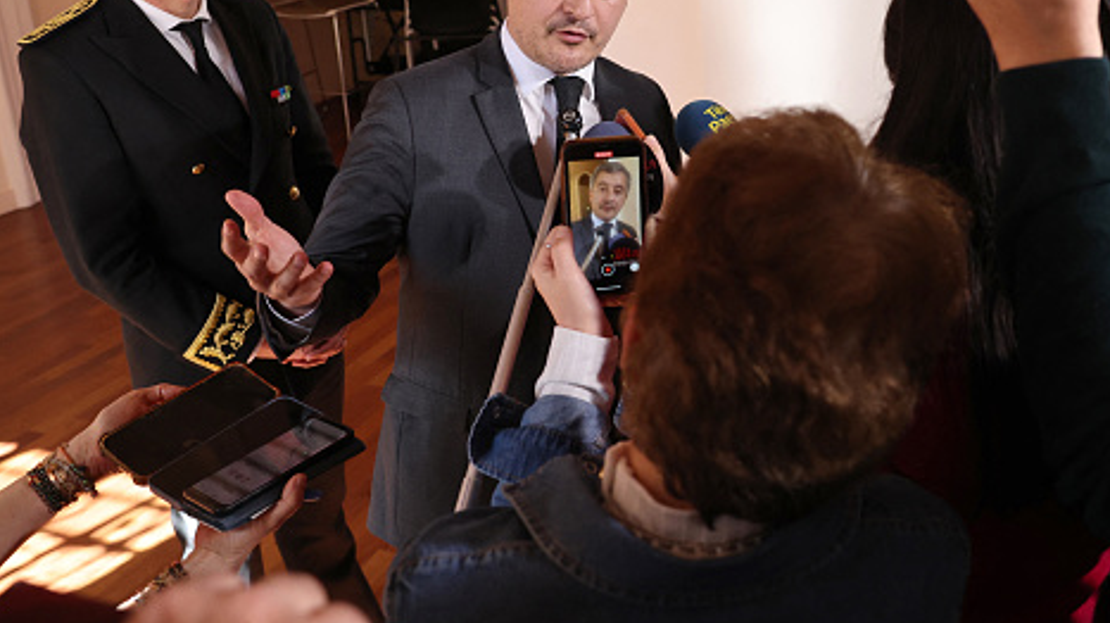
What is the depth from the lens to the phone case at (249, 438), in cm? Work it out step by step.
Edge pixels: (102, 441), (364, 448)
Real size across the line of sight ≈ 27.7 cm
Apparent size = √((364 − 102)² + (448 − 441)²) = 262 px
Focal length ≈ 960 px
Depth = focal length × real size / apparent size = 960 × 27.7 / 262 = 101.5 cm
